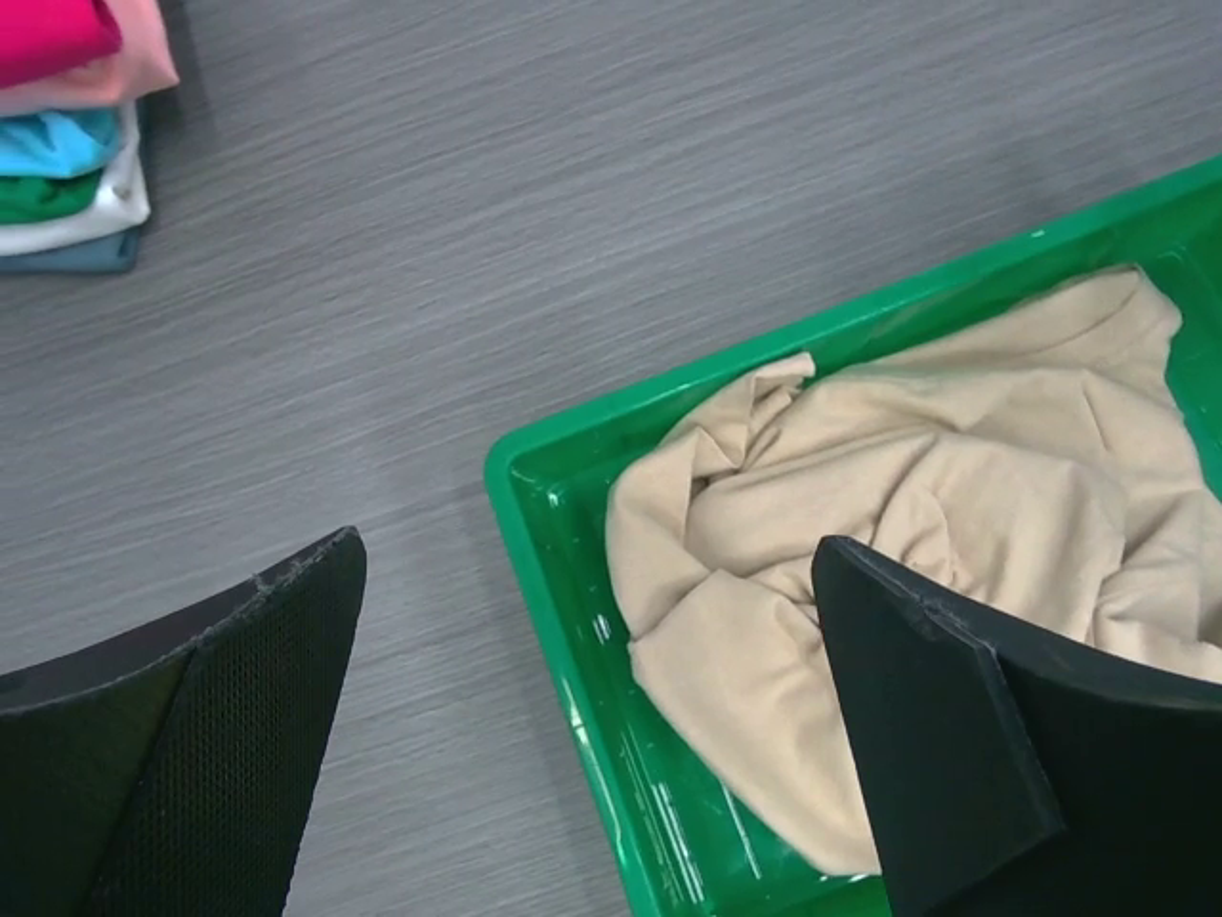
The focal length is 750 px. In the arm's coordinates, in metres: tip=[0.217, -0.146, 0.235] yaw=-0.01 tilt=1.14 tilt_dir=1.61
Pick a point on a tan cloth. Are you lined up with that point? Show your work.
Tan cloth: pixel (1012, 457)
Where the gripper would land if it went straight down: (646, 609)
Offset right in the picture ≈ 0.160 m
Offset up in the picture ≈ 0.063 m
Picture right, in the arm's axes = (cos(yaw), sin(yaw)) = (cos(-0.01), sin(-0.01)) = (1.000, -0.010)
Picture up, in the arm's axes = (-sin(yaw), cos(yaw)) = (0.010, 1.000)
Move = offset right × picture right + offset up × picture up = 0.160 × (1.000, -0.010) + 0.063 × (0.010, 1.000) = (0.161, 0.061) m
New position = tip + move = (0.217, -0.146) + (0.161, 0.061) = (0.378, -0.085) m
Length of the move = √(0.161² + 0.061²) = 0.172 m
Lined up (within 0.02 m)? 0.172 ≥ 0.02, so no
